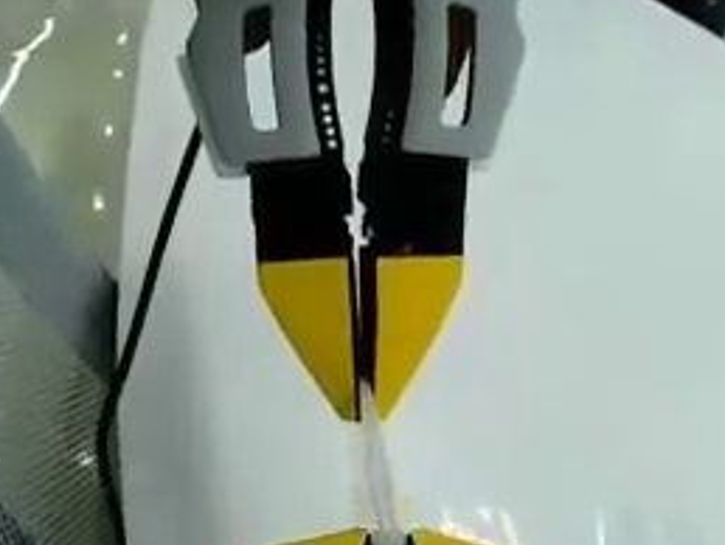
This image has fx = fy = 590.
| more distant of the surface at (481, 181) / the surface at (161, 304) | the surface at (481, 181) |
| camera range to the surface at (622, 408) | 282 mm |
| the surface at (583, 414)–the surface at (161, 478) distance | 199 mm |
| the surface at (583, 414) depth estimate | 276 mm |
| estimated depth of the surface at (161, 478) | 218 mm |
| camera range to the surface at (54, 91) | 2115 mm |
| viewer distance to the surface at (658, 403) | 287 mm |
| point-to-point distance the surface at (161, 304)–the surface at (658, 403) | 266 mm |
